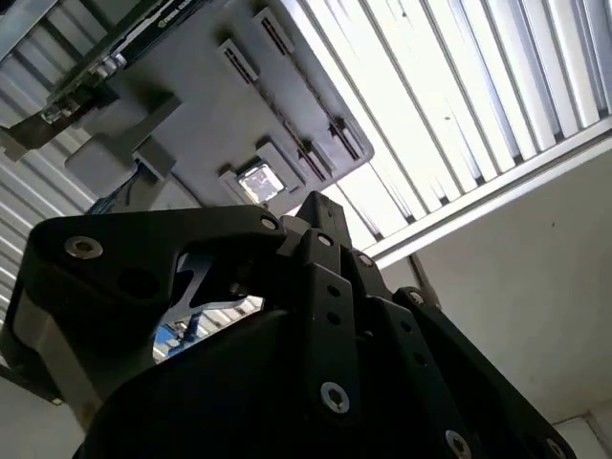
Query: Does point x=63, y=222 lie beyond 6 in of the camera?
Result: No.
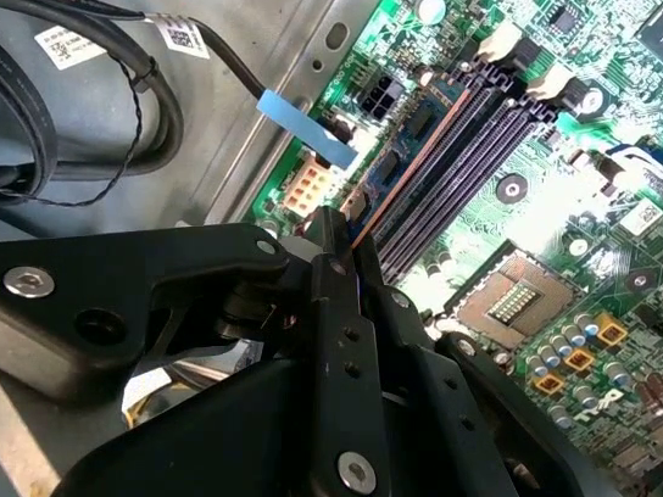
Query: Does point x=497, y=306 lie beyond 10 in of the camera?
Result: No.
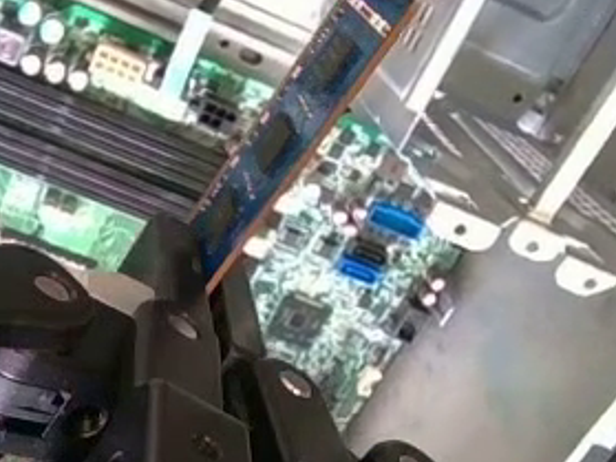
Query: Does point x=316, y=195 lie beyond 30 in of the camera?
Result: No.
